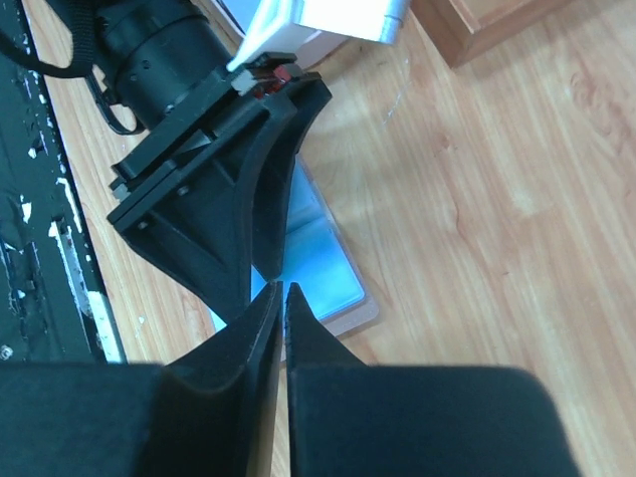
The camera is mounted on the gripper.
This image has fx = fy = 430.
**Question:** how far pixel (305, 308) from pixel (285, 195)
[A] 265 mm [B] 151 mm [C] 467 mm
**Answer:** B

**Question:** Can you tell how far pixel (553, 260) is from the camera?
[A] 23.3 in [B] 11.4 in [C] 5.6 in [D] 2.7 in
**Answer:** B

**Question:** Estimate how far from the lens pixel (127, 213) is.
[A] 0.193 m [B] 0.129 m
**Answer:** A

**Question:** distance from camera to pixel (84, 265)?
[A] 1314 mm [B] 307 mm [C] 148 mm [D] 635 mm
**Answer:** B

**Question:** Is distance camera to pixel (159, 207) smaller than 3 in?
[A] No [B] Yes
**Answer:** A

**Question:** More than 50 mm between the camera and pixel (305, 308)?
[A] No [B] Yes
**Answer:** B

